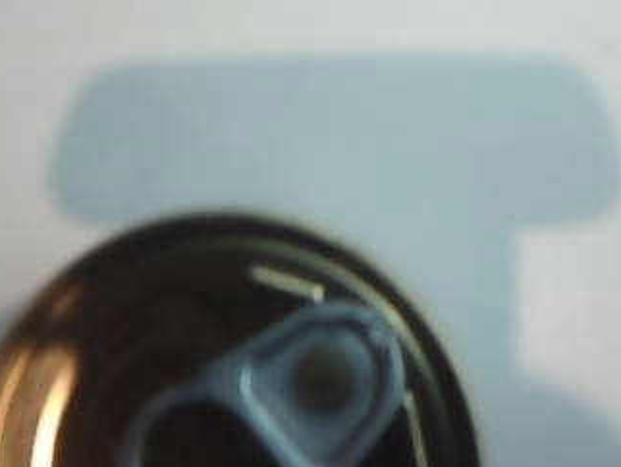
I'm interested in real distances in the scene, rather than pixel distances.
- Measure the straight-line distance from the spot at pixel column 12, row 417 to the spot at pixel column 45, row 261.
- 0.043 metres.
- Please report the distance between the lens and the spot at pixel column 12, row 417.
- 0.097 metres.
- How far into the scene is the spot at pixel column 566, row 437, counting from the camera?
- 0.125 metres.
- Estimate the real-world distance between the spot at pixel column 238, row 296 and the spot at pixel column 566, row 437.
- 0.057 metres.
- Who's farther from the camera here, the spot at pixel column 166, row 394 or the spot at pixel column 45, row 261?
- The spot at pixel column 45, row 261.
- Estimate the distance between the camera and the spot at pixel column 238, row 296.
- 0.096 metres.
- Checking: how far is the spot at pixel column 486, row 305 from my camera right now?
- 0.127 metres.
